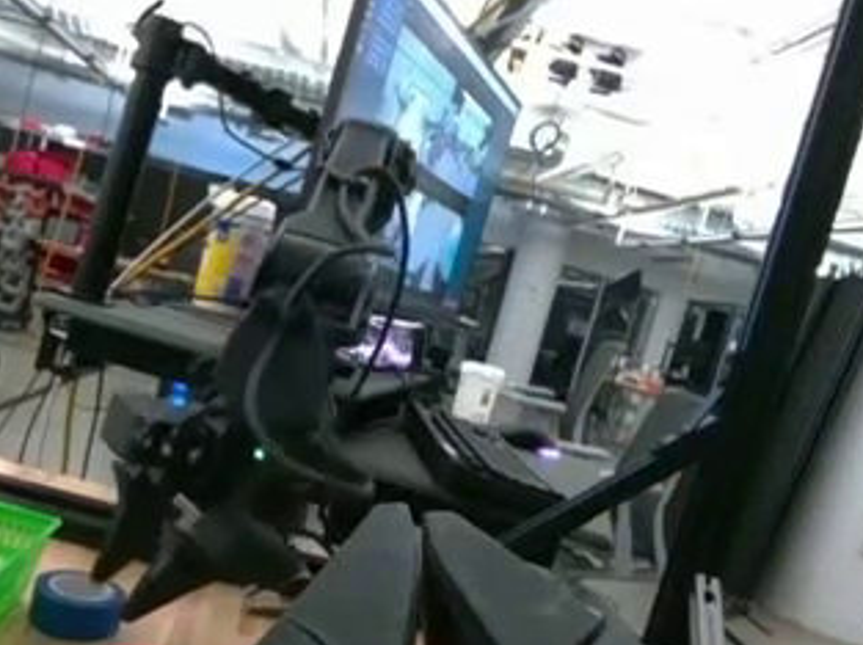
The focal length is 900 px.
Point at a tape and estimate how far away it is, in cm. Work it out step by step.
Location: (73, 616)
Endpoints: (33, 599), (120, 613)
Apparent size = sqrt((120 - 33)^2 + (613 - 599)^2) = 88 px
Real size: about 5.8 cm
Depth = focal length * real size / apparent size = 900 * 5.8 / 88 = 59.3 cm
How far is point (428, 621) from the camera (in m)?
0.095
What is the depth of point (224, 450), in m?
0.536
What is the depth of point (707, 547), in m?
0.750
